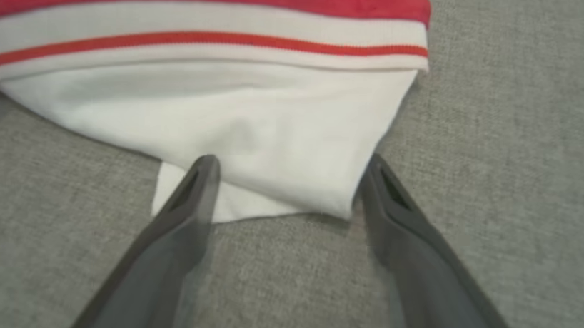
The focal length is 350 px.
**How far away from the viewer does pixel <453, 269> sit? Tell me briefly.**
From the viewpoint of this photo, pixel <453, 269> is 7.1 centimeters away.

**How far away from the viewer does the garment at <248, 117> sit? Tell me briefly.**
From the viewpoint of this photo, the garment at <248, 117> is 10.3 centimeters away.

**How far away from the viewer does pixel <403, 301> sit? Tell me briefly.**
From the viewpoint of this photo, pixel <403, 301> is 8.0 centimeters away.

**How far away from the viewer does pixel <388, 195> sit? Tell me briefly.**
From the viewpoint of this photo, pixel <388, 195> is 9.0 centimeters away.

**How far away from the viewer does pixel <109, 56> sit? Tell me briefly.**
From the viewpoint of this photo, pixel <109, 56> is 10.1 centimeters away.

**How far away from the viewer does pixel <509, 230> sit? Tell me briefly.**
From the viewpoint of this photo, pixel <509, 230> is 9.7 centimeters away.

